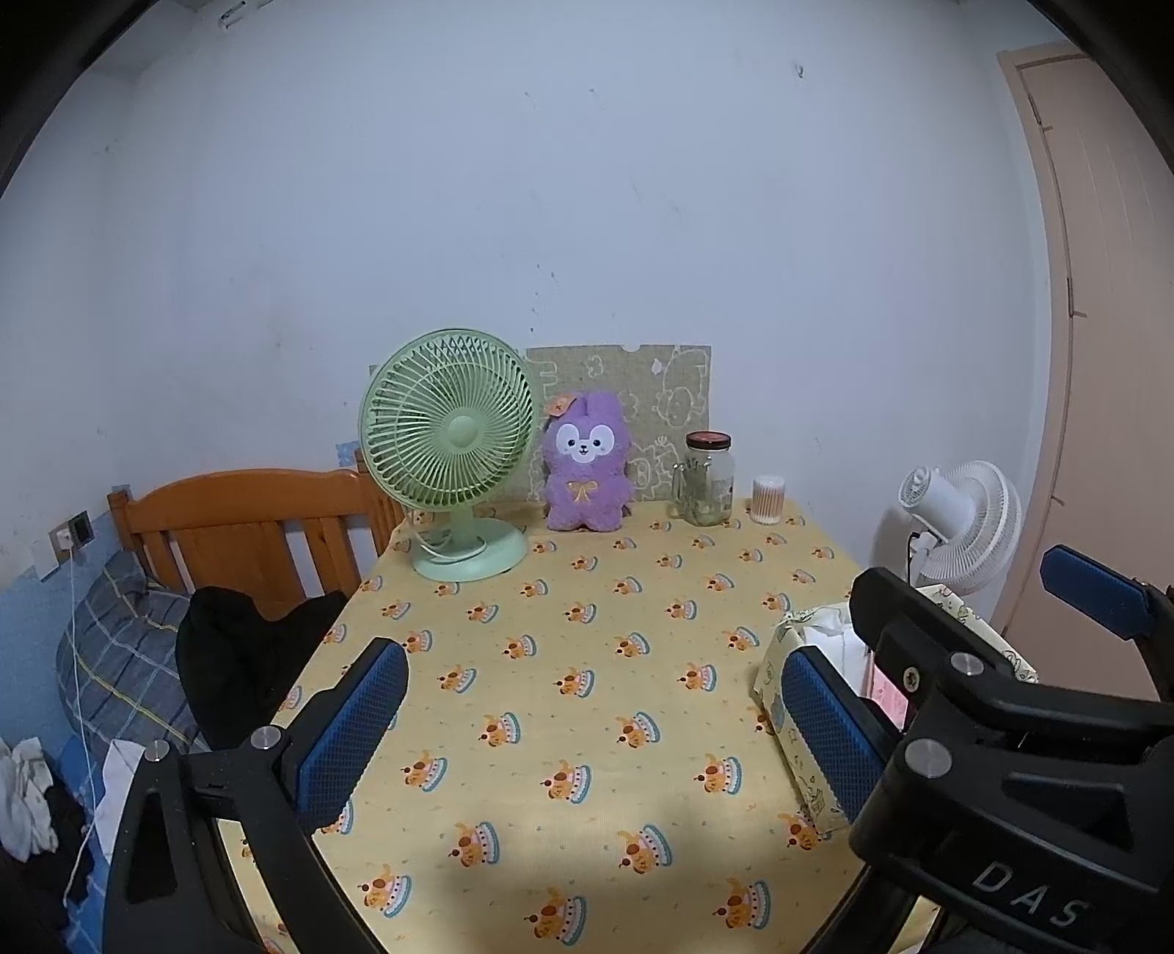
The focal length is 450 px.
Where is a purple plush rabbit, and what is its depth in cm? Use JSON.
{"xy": [585, 445], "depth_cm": 69.5}
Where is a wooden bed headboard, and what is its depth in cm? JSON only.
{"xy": [226, 518], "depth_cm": 75.0}
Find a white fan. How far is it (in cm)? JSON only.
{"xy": [972, 511], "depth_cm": 65.5}
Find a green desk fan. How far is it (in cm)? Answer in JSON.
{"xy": [450, 415], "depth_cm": 46.6}
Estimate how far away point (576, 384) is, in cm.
74.2
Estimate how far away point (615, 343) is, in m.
0.72
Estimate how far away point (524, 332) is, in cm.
70.1
